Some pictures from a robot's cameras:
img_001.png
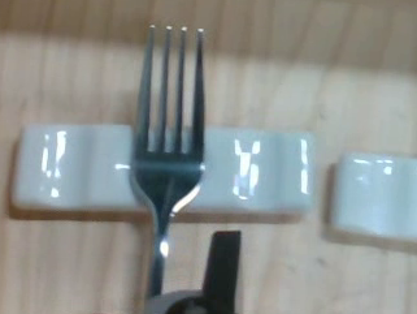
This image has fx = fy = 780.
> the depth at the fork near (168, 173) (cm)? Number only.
29.4
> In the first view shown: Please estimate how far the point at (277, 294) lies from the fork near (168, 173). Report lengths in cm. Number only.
6.0
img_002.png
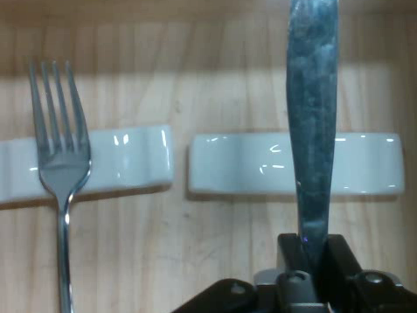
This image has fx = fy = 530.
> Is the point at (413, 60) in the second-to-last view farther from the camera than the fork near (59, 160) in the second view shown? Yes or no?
yes
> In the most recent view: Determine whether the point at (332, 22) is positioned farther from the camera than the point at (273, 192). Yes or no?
no
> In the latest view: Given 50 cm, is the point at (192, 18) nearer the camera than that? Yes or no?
yes
